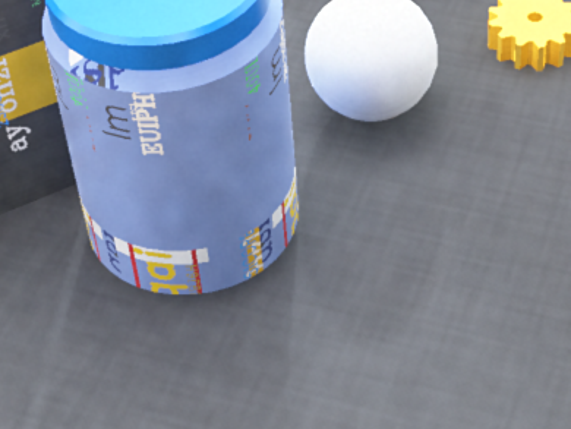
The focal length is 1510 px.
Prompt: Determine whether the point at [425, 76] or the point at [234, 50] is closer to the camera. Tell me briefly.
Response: The point at [234, 50] is in front.

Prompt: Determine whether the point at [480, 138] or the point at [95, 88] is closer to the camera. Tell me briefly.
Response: The point at [95, 88] is in front.

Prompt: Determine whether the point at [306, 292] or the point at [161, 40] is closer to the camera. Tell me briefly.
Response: The point at [161, 40] is in front.

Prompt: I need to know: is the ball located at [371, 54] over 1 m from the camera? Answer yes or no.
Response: No.

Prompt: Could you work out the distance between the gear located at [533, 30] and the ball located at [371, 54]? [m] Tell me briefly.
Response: I'd say 0.095 m.

